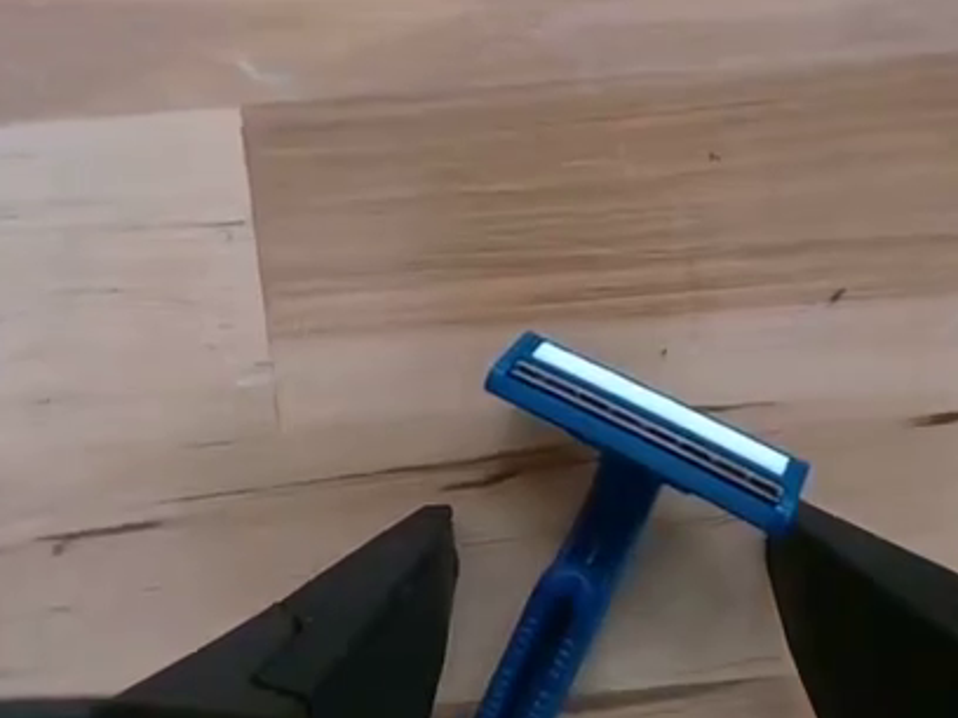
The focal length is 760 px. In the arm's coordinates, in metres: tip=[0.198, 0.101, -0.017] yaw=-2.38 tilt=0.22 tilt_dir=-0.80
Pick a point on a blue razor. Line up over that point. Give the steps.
Blue razor: at (592, 529)
Spot straight below the gripper: (620, 528)
Error right in the picture ~ -0.004 m
Error up in the picture ~ 0.001 m
Picture right, in the arm's axes = (cos(yaw), sin(yaw)) = (cos(-2.38), sin(-2.38)) = (-0.724, -0.690)
Picture up, in the arm's axes = (-sin(yaw), cos(yaw)) = (0.690, -0.724)
Move = error right * picture right + error up * picture up = -0.004 * (-0.724, -0.690) + 0.001 * (0.690, -0.724) = (0.004, 0.002) m
Target = tip + move = (0.198, 0.101) + (0.004, 0.002) = (0.202, 0.103) m
Distance to move = sqrt(0.004**2 + 0.002**2) = 0.004 m
Lined up before the move (within 0.02 m)? 0.004 < 0.02, so yes
